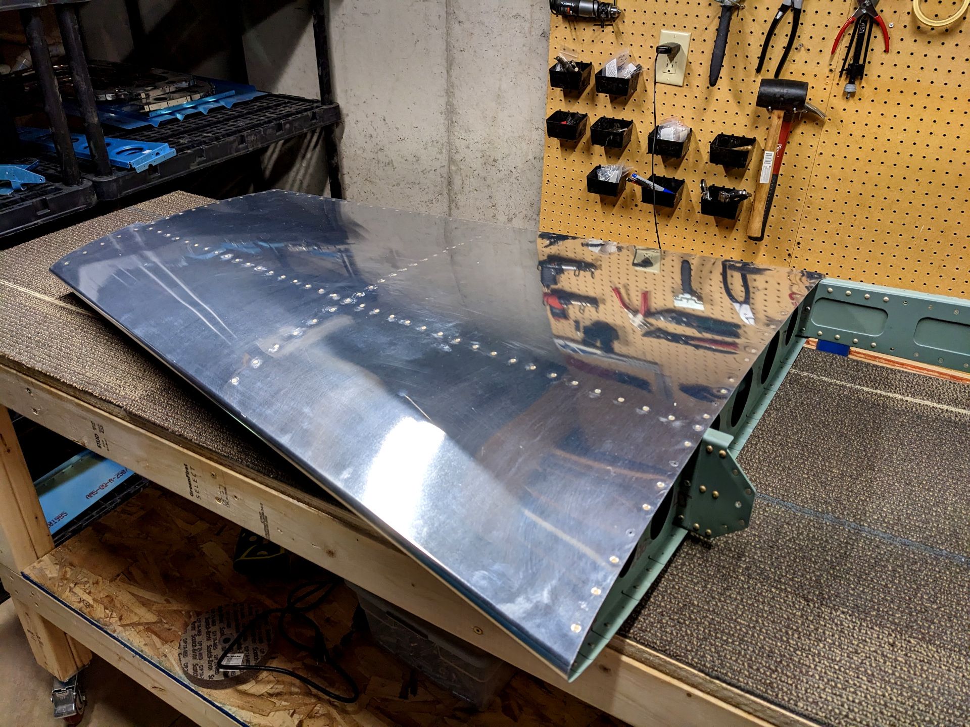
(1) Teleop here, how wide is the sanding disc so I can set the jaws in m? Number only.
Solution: 0.15
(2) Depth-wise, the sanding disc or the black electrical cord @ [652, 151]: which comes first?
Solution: sanding disc
